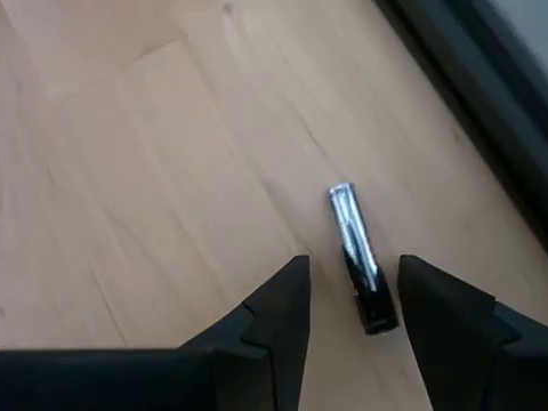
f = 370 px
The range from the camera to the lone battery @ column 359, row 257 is 10.6 centimeters.
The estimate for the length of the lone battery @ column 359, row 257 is 4.5 centimeters.
